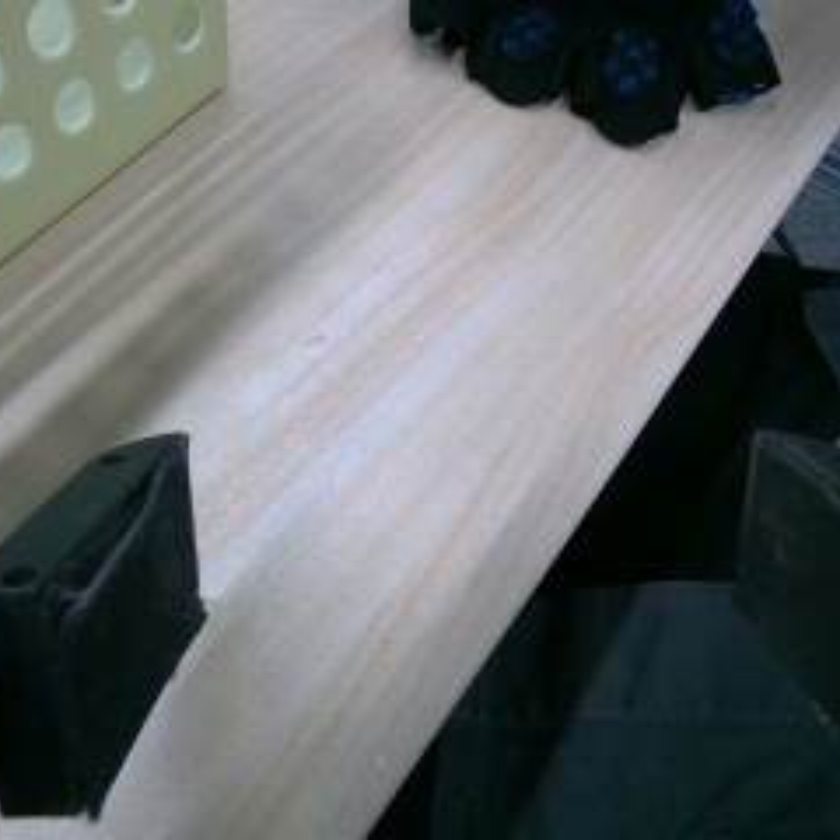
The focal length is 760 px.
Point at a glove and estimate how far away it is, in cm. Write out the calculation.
Location: (617, 54)
Edges: (470, 73), (775, 73)
Size in the image = 775 − 470 = 305 px
True size ≈ 7.4 cm
Distance = focal length × true size / size in the image = 760 × 7.4 / 305 = 18.4 cm
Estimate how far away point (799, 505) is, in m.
0.087
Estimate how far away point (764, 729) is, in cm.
19.4
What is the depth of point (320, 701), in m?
0.114
